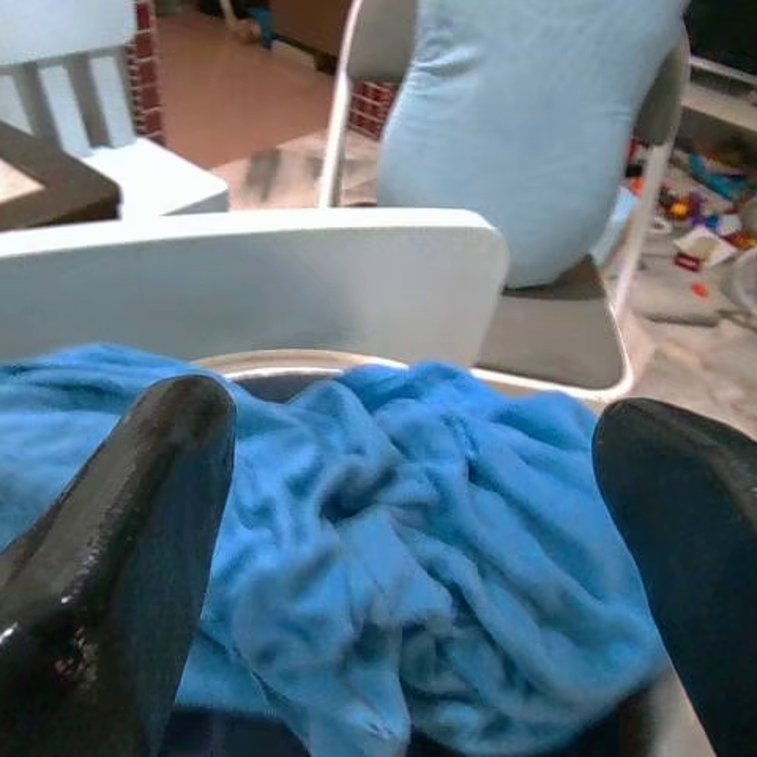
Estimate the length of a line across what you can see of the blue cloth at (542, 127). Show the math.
Physical span ≈ 29.2 cm
Edge pixels: (401, 90), (625, 150)
Span in the image = √((625 - 401)² + (150 - 90)²) = 232 px
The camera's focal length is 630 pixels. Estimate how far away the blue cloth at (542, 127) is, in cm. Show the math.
Distance = focal length × physical span / span in the image = 630 × 29.2 / 232 = 79.3 cm
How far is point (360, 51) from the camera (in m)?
0.82
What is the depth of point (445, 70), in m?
0.77
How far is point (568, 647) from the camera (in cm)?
24.9
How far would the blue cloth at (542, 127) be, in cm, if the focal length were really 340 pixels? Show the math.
Distance = focal length × physical span / span in the image = 340 × 29.2 / 232 = 42.8 cm
